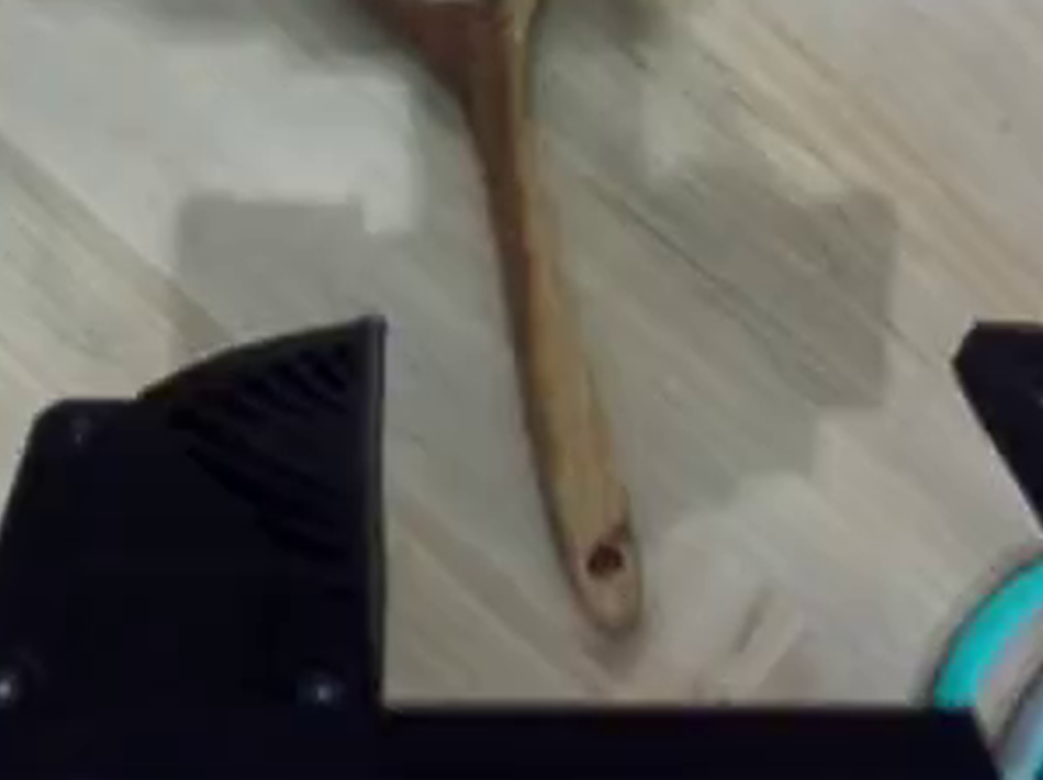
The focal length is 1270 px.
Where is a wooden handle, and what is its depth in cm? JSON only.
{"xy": [586, 494], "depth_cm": 32.7}
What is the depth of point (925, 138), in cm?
33.6
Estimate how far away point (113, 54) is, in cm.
31.5
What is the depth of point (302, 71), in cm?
32.0
